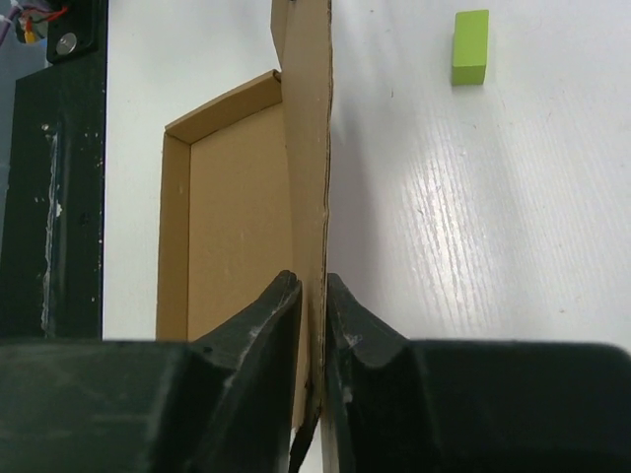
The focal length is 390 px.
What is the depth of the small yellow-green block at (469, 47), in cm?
28.7
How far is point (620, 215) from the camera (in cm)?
26.0
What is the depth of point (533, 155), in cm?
28.5
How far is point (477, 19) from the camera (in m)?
0.297
